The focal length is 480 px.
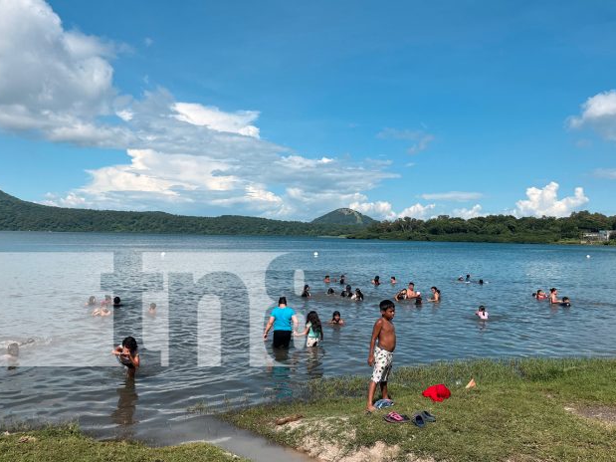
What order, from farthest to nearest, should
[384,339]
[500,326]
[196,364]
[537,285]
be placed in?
[537,285] → [500,326] → [196,364] → [384,339]

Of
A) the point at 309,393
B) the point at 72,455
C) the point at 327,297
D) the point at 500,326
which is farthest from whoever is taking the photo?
the point at 327,297

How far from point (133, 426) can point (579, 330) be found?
22555mm

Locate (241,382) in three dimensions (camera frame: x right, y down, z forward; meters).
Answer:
(-1.96, 4.46, 13.93)

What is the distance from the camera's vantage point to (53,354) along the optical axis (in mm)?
16819

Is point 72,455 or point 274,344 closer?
point 72,455

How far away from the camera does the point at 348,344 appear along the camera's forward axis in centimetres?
1942

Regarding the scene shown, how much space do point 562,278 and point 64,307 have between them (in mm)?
54054

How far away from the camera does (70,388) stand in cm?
1305

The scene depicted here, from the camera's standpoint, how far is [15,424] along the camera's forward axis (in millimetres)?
10329

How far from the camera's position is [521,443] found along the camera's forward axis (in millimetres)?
8401

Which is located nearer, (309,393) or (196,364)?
(309,393)

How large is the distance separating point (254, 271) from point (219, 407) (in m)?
44.0

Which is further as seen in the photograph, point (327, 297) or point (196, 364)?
point (327, 297)

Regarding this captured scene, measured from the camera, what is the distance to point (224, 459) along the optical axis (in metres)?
8.13

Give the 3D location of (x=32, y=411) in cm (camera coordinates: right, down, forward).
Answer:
(-659, 432, 1130)

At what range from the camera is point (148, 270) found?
54047mm

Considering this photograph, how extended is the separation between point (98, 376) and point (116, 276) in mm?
34980

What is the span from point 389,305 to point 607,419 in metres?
4.92

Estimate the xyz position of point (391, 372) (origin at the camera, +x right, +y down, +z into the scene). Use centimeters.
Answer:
(257, 437, 1466)

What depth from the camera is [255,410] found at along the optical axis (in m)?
11.3

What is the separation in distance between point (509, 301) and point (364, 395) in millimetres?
27126

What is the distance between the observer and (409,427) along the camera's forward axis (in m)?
8.98
